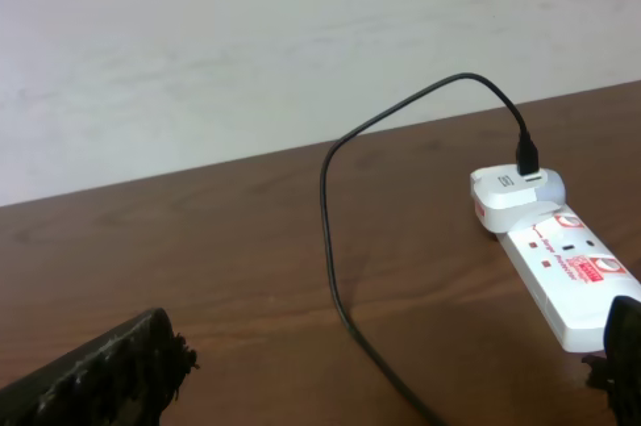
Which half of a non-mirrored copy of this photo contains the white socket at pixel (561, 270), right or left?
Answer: right
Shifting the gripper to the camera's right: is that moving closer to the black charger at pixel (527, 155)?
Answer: yes
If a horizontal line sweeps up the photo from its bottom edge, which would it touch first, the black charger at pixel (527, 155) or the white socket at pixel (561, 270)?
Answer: the white socket
